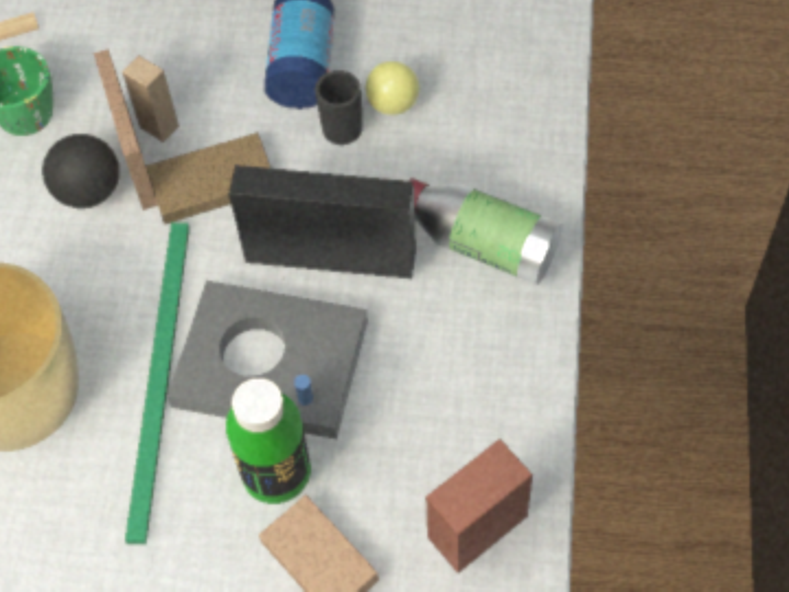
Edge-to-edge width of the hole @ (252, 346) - 4.6 centimetres
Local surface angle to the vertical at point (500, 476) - 90°
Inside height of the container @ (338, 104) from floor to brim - 5.0 centimetres
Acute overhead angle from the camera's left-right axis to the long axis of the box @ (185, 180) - 19°
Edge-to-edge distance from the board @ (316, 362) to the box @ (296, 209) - 2.9 centimetres
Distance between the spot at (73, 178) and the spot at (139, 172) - 4.8 centimetres
